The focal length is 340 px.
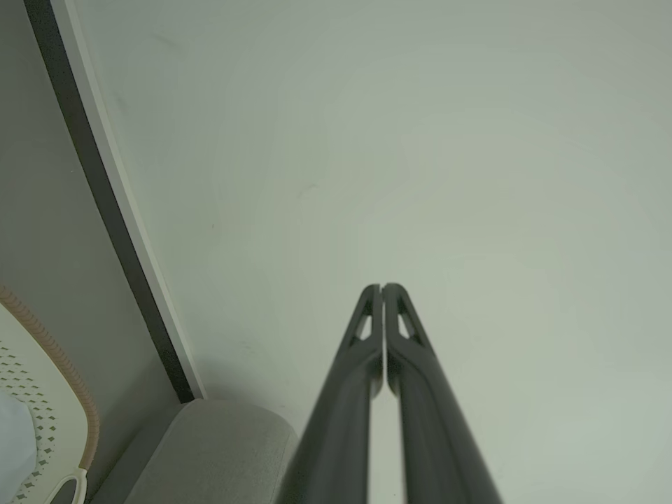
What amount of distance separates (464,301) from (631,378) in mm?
444

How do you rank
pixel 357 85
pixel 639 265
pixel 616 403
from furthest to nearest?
pixel 616 403, pixel 639 265, pixel 357 85

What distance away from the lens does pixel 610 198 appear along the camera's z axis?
50.9 cm

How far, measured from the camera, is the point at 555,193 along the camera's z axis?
0.522m

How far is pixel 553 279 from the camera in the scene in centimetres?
59.1

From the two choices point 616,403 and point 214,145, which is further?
point 616,403

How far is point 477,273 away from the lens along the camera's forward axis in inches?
24.01

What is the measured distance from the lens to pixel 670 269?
541 millimetres

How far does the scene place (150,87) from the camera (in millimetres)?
543

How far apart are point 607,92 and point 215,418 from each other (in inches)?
33.96

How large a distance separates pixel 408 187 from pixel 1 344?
0.548 meters

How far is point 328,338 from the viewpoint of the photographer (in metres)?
0.732

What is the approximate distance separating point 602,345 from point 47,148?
3.440 ft

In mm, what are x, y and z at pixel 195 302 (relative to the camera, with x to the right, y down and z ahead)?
(-286, 105, 733)

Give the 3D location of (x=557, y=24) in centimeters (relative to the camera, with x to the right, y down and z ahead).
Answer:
(29.1, -30.3, 42.2)

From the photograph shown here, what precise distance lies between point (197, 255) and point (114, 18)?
0.375 m

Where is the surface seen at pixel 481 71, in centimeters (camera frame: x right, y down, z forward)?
(20.3, -25.3, 46.3)

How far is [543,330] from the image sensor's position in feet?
2.123

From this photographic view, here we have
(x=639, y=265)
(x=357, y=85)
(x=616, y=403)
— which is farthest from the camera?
(x=616, y=403)

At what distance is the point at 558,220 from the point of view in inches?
21.26

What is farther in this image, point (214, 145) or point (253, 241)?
point (253, 241)

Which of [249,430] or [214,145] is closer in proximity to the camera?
[214,145]

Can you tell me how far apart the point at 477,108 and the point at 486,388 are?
60.1 cm
